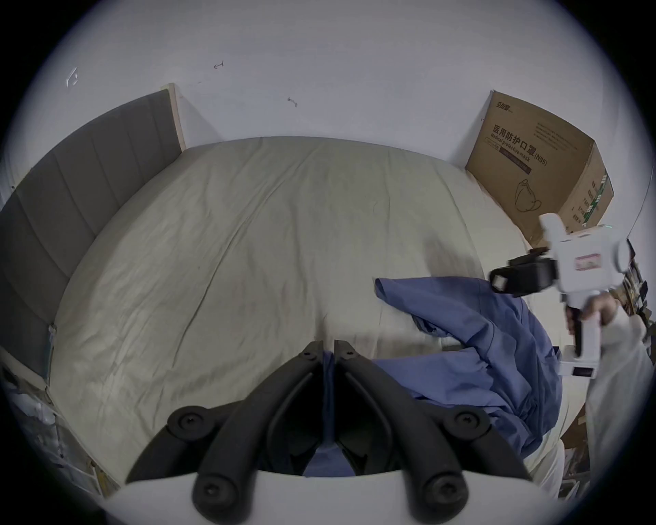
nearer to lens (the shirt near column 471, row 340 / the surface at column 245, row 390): surface at column 245, row 390
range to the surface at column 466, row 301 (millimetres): 273
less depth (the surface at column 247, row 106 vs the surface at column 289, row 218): surface at column 289, row 218
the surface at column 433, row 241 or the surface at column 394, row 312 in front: surface at column 394, row 312
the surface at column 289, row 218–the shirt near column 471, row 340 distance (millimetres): 373
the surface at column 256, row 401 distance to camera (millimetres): 56
